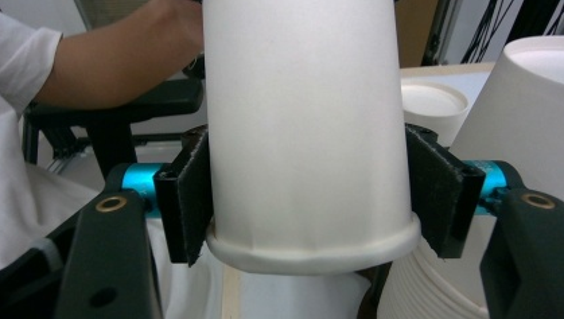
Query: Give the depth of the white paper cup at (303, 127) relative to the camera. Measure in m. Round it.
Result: 0.08
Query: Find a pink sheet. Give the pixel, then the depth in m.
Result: Not in frame
